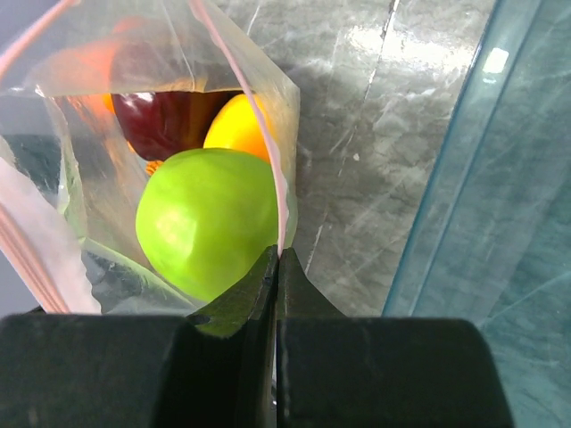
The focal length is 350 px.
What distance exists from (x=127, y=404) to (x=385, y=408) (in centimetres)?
2.2

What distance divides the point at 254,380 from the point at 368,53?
0.758ft

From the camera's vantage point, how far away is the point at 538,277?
0.202 metres

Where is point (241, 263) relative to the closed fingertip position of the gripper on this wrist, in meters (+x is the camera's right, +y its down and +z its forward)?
(-0.018, 0.005, 0.014)

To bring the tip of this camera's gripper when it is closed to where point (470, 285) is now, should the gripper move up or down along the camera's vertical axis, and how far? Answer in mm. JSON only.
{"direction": "down", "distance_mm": 30}

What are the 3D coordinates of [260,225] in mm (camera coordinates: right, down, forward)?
(-15, 6, 166)

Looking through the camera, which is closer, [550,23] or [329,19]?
[550,23]

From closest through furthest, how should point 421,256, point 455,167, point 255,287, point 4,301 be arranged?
1. point 255,287
2. point 455,167
3. point 421,256
4. point 4,301

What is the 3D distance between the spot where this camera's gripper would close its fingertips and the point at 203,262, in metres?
0.035

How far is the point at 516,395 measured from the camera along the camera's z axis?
8.72 inches

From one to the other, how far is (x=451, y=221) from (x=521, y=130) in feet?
0.217

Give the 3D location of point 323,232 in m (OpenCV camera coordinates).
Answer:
(0.026, 0.017, 0.293)

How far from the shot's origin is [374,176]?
0.254 m

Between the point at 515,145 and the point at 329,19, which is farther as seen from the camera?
the point at 329,19

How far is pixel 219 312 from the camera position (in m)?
0.081

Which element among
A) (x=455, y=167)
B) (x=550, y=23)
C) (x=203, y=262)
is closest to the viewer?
(x=203, y=262)

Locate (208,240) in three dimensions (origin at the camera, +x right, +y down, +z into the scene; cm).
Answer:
(-3.7, 1.2, 15.4)

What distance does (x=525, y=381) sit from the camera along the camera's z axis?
8.52 inches

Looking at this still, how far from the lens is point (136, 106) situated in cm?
23.1

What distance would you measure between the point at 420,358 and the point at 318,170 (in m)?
0.257

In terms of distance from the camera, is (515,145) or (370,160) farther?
(370,160)

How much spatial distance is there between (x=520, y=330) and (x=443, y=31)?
0.188 meters

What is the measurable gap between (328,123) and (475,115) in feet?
0.337

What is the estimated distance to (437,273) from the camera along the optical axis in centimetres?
23.8

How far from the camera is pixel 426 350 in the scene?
3.2 centimetres

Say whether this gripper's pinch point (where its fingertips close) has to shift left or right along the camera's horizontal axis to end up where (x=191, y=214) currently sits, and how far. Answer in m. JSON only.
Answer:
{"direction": "left", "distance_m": 0.040}

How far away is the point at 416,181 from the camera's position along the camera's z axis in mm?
236
